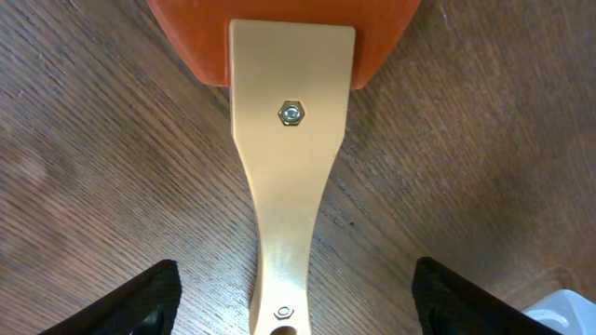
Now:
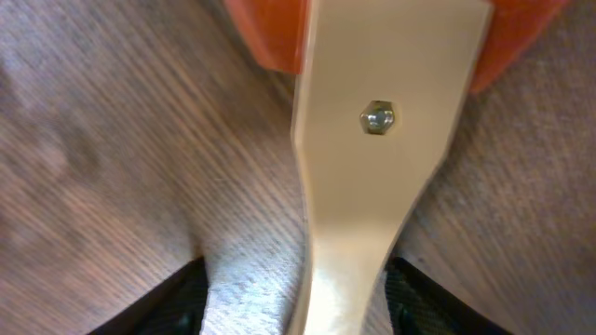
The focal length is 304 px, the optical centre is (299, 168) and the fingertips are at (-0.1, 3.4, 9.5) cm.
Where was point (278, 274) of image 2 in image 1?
[238, 249]
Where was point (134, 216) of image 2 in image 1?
[109, 213]
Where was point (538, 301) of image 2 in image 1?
[448, 246]
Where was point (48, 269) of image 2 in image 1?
[35, 270]
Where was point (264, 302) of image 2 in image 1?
[229, 276]
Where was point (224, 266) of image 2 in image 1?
[192, 248]
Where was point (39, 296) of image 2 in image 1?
[28, 296]
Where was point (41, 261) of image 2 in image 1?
[28, 264]
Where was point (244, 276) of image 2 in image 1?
[210, 255]
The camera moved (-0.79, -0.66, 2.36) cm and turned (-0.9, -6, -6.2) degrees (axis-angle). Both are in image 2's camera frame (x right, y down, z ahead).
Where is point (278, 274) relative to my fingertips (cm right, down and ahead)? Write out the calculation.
Match in image 1: (238, 249)
Lens distortion: small
With the camera's turn undone = (238, 249) rotated by (0.9, 6, 6.2) degrees = (263, 237)
Parallax in y = 237 - 274 = -37 px
Pixels from centre = 237 - 168 = 69 px
Depth = (focal length · move down - pixels from centre · move ahead) / parallax = (304 · (-0.66) - 69 · 2.36) / (-37) = (-200.64 - 162.84) / (-37) = -363.48 / (-37) = 9.8 cm
Right of the camera = (x - centre x) · depth / focal length = (278 - 299) · 9.8 / 304 = -0.7 cm
Down from the camera = (y - centre y) · depth / focal length = (274 - 168) · 9.8 / 304 = 3.4 cm
From the fingertips = (right, down, depth) - fingertips = (-0.7, 3.4, 9.8) - (-0.1, 3.4, 9.5) = (-0.6, 0.0, 0.3) cm
Between the fingers? yes
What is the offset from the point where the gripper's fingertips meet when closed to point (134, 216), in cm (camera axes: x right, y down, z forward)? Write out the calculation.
Match in image 1: (109, 213)
Lens distortion: small
With the camera's turn undone = (109, 213) rotated by (0.9, 6, 6.2) degrees = (148, 188)
Parallax in y = 188 - 216 = -28 px
Pixels from centre = 188 - 168 = 20 px
Depth = (focal length · move down - pixels from centre · move ahead) / parallax = (304 · (-0.66) - 20 · 2.36) / (-28) = (-200.64 - 47.2) / (-28) = -247.84 / (-28) = 8.9 cm
Right of the camera = (x - centre x) · depth / focal length = (134 - 299) · 8.9 / 304 = -4.8 cm
Down from the camera = (y - centre y) · depth / focal length = (216 - 168) · 8.9 / 304 = 1.4 cm
From the fingertips = (right, down, depth) - fingertips = (-4.8, 1.4, 8.9) - (-0.1, 3.4, 9.5) = (-4.7, -2.0, -0.6) cm
Between the fingers? no
